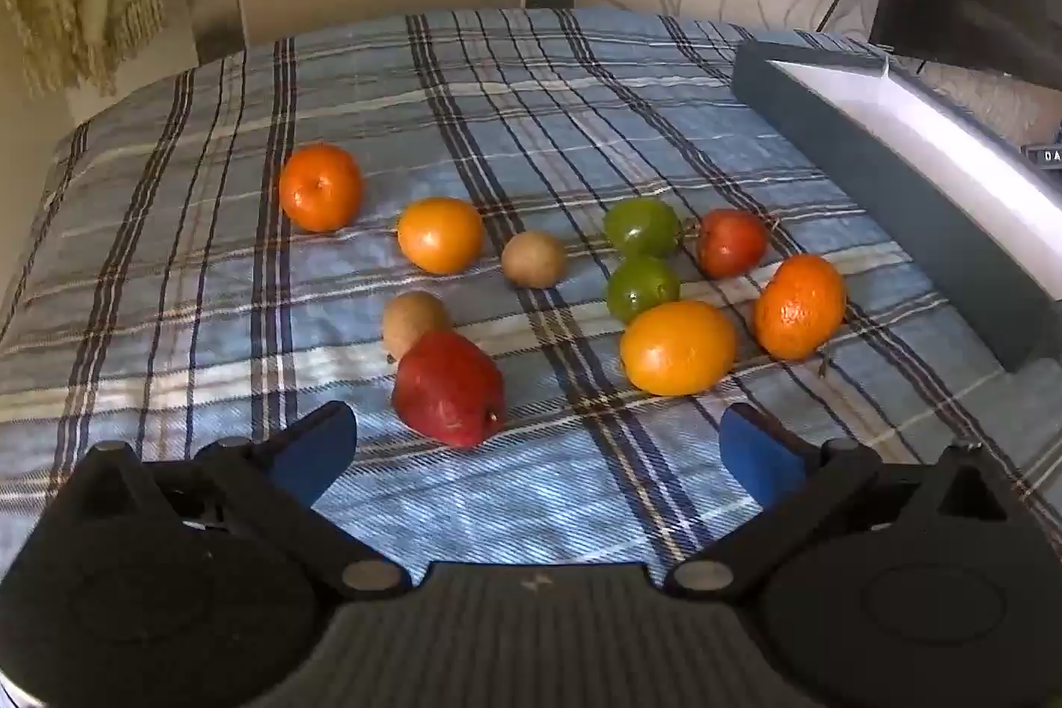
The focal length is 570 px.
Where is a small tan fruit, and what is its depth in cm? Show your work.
Location: (412, 315)
Endpoints: (383, 337), (440, 300)
Size in pixels = sqrt((440 - 383)**2 + (337 - 300)**2) = 68 px
Real size ~ 2.3 cm
Depth = focal length * real size / size in pixels = 570 * 2.3 / 68 = 19.3 cm
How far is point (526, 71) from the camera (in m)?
0.392
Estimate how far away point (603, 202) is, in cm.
27.1
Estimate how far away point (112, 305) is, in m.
0.198
